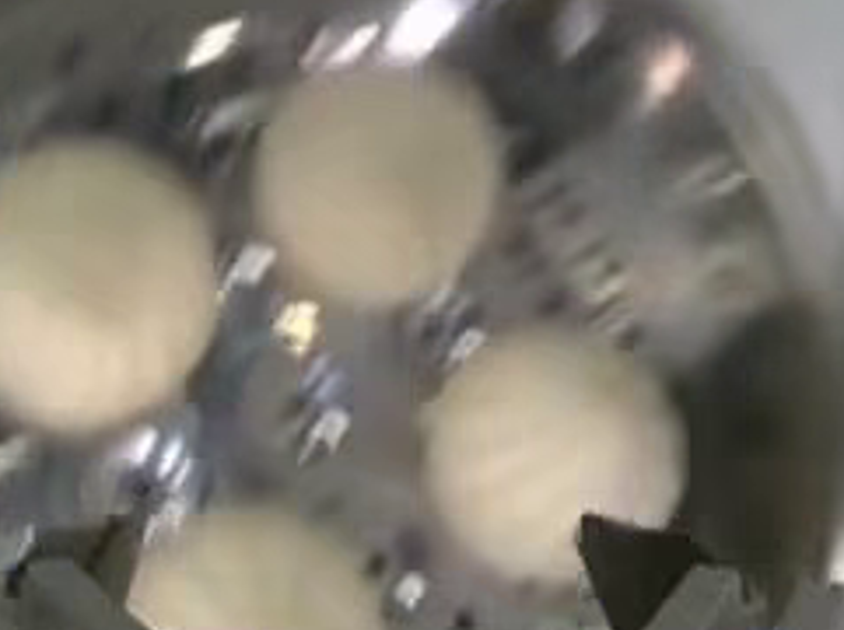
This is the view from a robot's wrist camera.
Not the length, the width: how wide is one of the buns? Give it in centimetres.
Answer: Something like 7.1 cm.
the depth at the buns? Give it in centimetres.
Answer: That's 33.2 cm.
